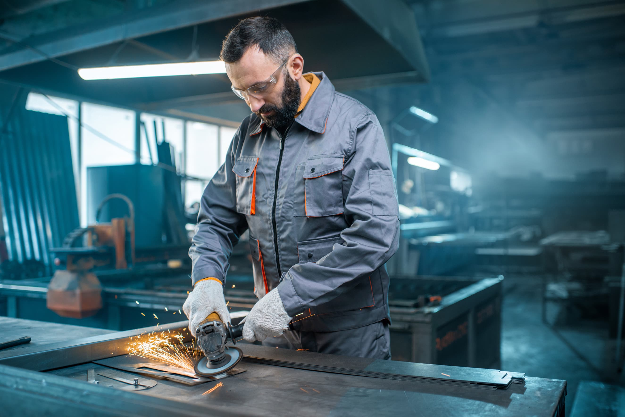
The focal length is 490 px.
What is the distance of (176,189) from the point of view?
383 centimetres

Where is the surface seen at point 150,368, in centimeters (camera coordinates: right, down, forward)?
(-36, 36, 110)

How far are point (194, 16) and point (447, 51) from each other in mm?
4340

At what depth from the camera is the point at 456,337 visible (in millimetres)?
2238

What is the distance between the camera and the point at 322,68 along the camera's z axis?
322 cm

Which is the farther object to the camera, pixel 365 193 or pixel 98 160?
pixel 98 160

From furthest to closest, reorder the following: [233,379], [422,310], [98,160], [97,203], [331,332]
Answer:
[98,160] → [97,203] → [422,310] → [331,332] → [233,379]

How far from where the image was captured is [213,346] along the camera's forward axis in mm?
1053

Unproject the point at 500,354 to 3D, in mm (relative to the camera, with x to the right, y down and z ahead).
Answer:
(1111, 865, 2887)

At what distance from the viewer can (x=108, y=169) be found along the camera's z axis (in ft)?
12.3

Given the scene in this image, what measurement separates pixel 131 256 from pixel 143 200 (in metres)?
0.72

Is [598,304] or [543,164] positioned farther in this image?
[543,164]

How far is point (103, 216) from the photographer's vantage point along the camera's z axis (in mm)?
3689

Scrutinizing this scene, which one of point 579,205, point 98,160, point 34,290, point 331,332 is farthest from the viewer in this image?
point 579,205

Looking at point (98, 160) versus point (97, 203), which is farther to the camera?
point (98, 160)

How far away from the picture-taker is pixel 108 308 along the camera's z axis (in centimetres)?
255

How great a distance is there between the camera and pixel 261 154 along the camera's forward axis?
53.6 inches

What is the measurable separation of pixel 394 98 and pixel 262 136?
680 centimetres

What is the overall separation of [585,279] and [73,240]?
5.01 m

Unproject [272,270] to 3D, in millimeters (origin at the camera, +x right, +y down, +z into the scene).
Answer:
(-109, 169, 1335)

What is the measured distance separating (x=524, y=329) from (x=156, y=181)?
3.49 metres

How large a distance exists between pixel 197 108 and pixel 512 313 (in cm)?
439

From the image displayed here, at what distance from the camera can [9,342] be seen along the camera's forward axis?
47.9 inches
